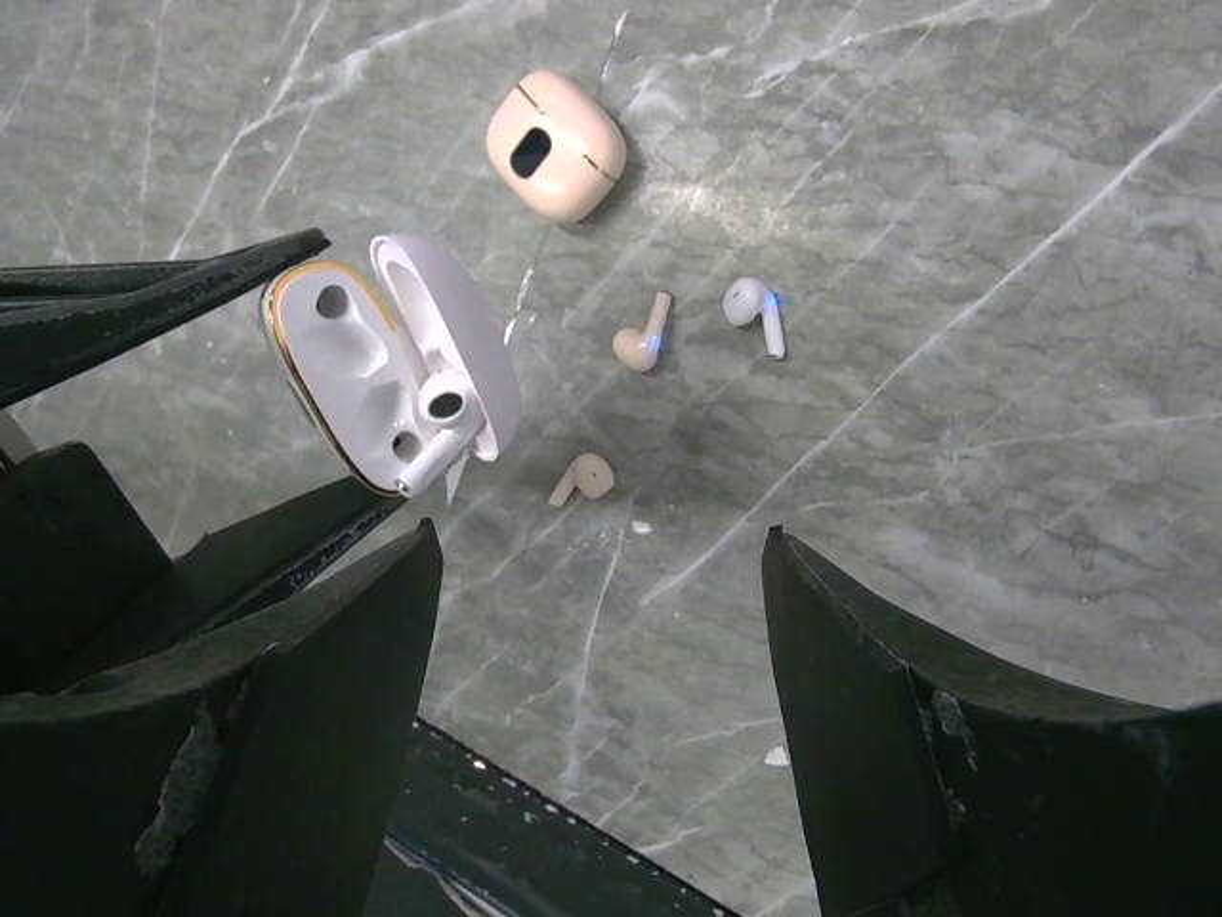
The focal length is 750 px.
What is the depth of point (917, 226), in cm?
26.2
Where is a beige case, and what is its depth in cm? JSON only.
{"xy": [558, 151], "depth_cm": 27.4}
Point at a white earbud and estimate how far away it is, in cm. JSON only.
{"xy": [749, 300], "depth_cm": 27.1}
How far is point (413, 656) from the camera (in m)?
0.131
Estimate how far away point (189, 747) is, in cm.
6.6
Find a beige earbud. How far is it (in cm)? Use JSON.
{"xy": [587, 476], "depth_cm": 29.9}
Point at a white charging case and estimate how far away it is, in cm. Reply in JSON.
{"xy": [409, 383], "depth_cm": 16.5}
